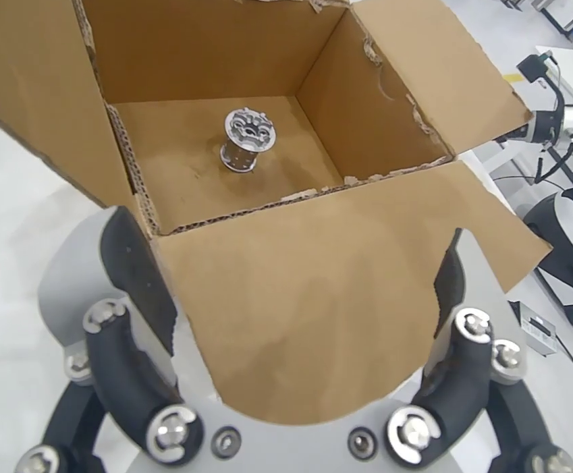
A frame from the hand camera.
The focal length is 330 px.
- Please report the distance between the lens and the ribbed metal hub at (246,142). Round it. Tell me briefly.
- The ribbed metal hub at (246,142) sits 0.34 meters from the camera.
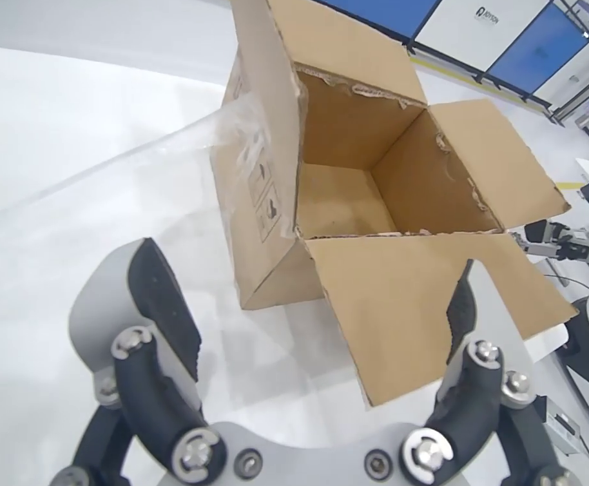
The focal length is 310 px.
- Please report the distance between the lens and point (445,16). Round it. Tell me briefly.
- Point (445,16) sits 2.64 meters from the camera.
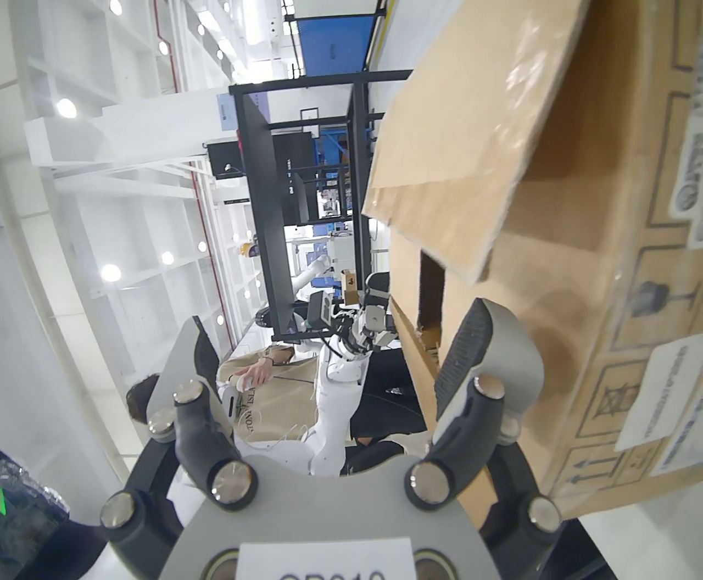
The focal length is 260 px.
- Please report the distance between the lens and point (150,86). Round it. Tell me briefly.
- Point (150,86) sits 3.67 meters from the camera.
